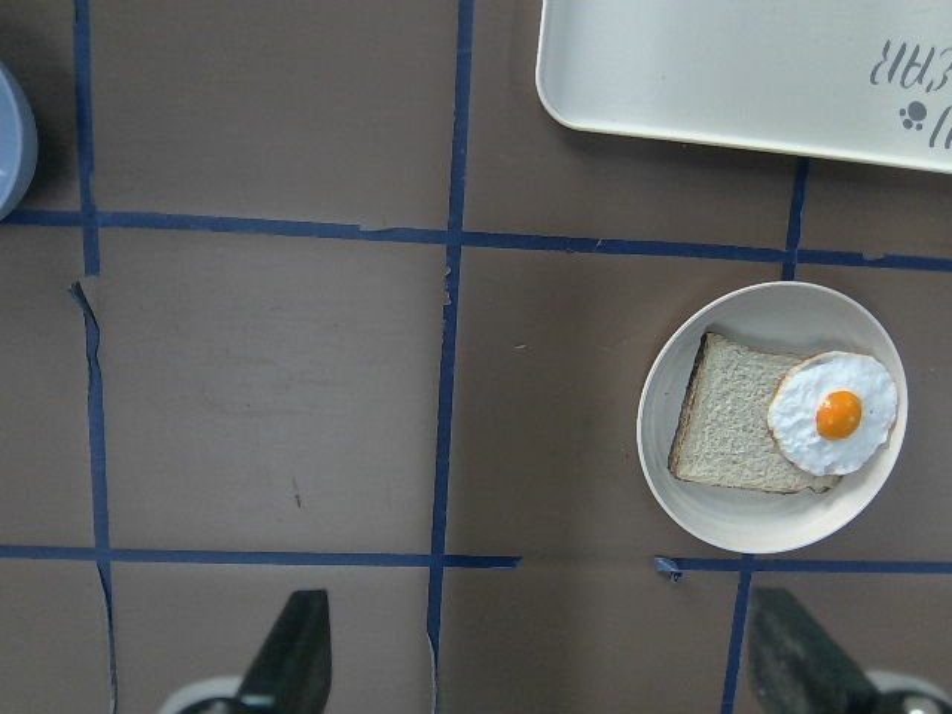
Determine whether the plate at (745, 524) is within 230 mm of the end-effector fingertips. Yes or no?
No
